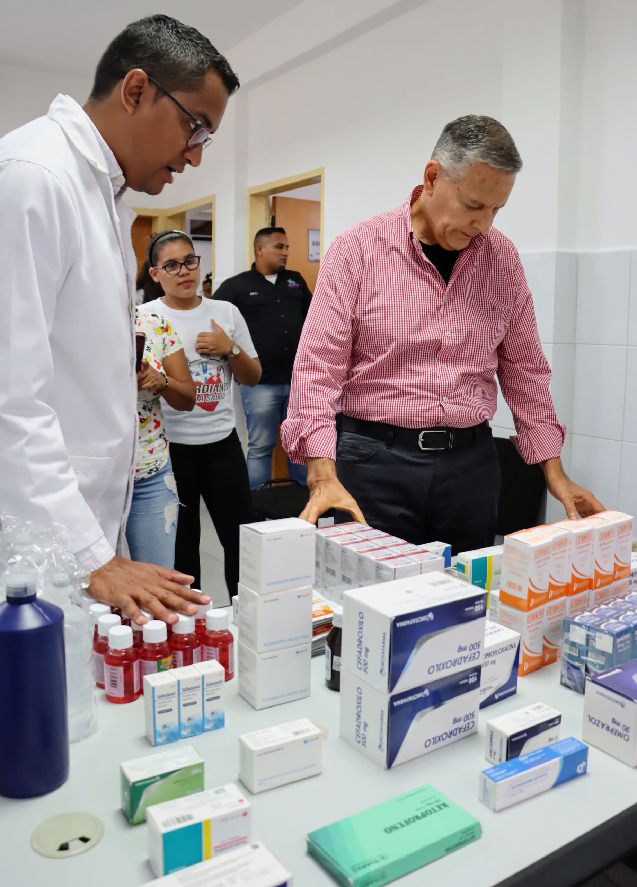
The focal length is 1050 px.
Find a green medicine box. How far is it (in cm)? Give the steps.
Location: (159, 781)
Opposite edges: (122, 800), (201, 758)
Size in the image = √((201 - 122)² + (800 - 758)²) = 89 px
Actual size ≈ 11.0 cm
Depth = focal length × actual size / size in the image = 1050 × 11.0 / 89 = 129.8 cm
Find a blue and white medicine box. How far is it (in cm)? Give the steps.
Location: (412, 631)
Opposite edges: (342, 647), (484, 615)
Size in the image = √((484 - 342)² + (647 - 615)²) = 146 px
Actual size ≈ 19.4 cm
Depth = focal length × actual size / size in the image = 1050 × 19.4 / 146 = 139.5 cm
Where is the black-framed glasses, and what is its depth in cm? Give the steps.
Location: (199, 126)
Opposite edges: (146, 75), (208, 146)
Size in the image = √((208 - 146)² + (146 - 75)²) = 94 px
Actual size ≈ 15.6 cm
Depth = focal length × actual size / size in the image = 1050 × 15.6 / 94 = 174.3 cm
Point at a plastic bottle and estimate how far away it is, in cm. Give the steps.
Location: (334, 650)
Opposite edges: (331, 689), (336, 604)
Size in the image = √((336 - 331)² + (689 - 604)²) = 85 px
Actual size ≈ 12.8 cm
Depth = focal length × actual size / size in the image = 1050 × 12.8 / 85 = 158.1 cm
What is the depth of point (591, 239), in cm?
328.2
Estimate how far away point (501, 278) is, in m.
2.307
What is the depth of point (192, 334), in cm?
314.7
